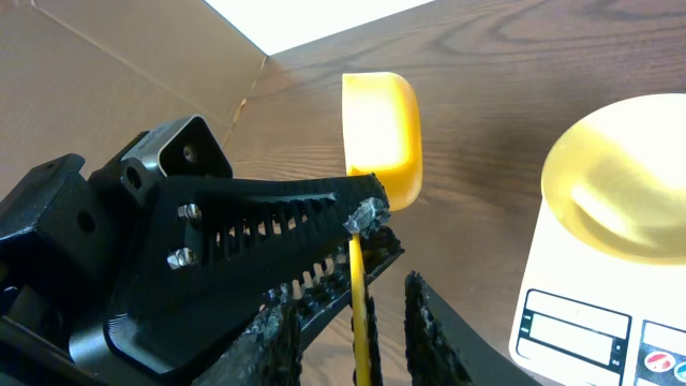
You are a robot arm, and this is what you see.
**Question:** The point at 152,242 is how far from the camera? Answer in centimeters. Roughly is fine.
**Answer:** 9 centimeters

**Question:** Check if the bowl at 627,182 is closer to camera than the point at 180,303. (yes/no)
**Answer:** no

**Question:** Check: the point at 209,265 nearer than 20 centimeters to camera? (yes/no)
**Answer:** yes

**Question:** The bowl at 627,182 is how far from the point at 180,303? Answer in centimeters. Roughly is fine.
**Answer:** 30 centimeters

